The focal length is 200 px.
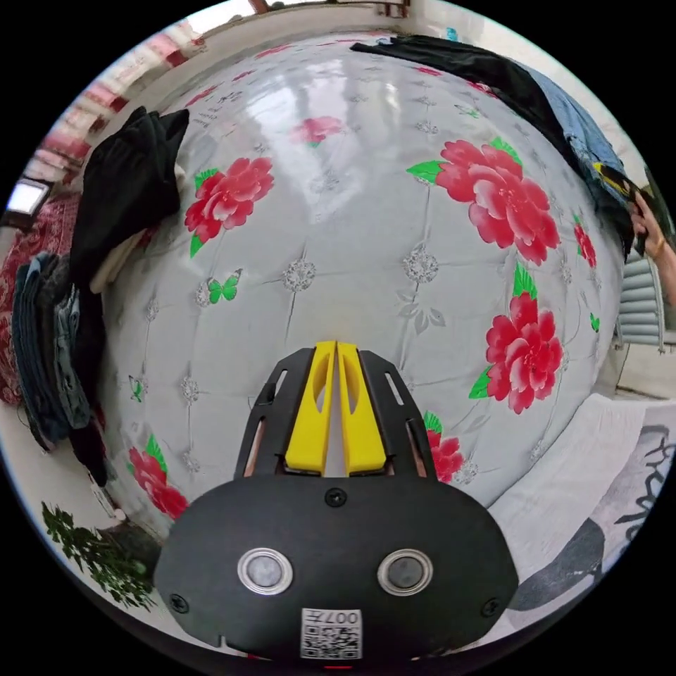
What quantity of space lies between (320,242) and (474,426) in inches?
9.95

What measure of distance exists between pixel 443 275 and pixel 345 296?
10.2 cm

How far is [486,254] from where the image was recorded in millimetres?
168

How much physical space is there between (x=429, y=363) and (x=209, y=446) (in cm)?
28.8

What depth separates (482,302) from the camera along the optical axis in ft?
0.563

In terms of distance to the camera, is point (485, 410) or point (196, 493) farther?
point (196, 493)

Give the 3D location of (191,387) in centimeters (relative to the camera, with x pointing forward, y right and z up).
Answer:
(20.9, -19.3, -5.6)

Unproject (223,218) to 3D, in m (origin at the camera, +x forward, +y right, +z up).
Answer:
(0.200, -0.152, 0.163)

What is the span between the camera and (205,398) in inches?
8.15

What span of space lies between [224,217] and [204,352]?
0.575 ft

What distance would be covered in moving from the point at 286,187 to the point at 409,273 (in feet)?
0.588

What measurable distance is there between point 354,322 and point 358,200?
0.448 ft

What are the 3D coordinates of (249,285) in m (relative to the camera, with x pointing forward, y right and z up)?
(0.198, -0.099, 0.064)

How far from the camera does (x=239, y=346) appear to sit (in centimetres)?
20.0

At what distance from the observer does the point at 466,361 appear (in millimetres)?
175

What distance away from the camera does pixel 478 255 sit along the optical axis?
6.67 inches

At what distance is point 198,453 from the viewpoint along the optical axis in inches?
8.31

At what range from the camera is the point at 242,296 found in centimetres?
19.9

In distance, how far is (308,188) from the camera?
0.187m
